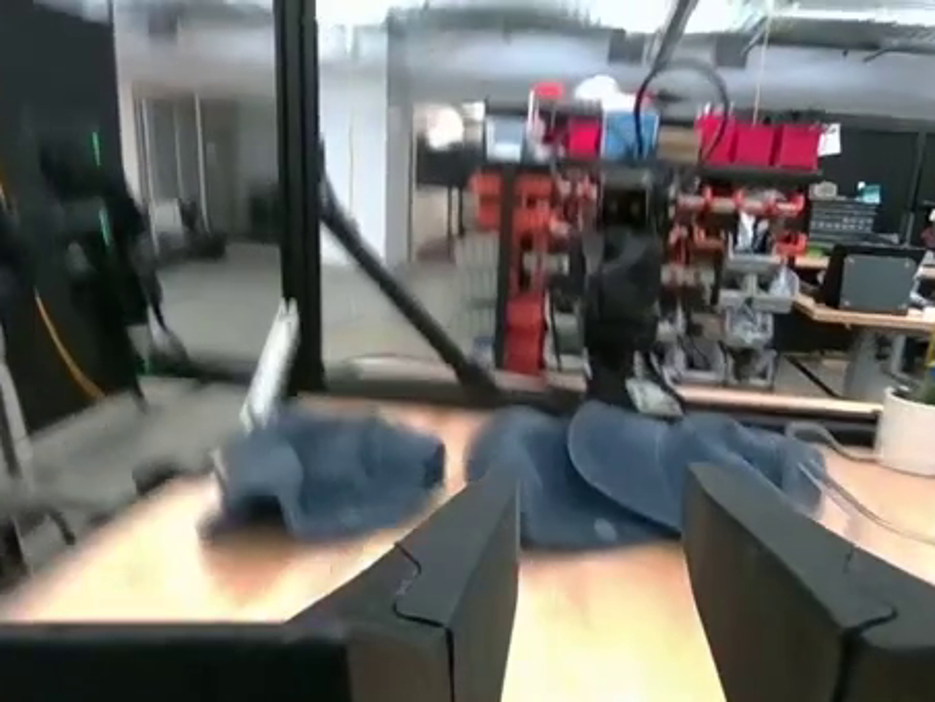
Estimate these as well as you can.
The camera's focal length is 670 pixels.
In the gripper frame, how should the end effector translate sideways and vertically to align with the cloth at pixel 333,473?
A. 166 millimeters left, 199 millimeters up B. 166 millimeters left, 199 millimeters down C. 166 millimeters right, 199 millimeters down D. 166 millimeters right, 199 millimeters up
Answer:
B
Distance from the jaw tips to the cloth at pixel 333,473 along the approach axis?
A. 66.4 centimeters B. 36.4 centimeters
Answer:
B
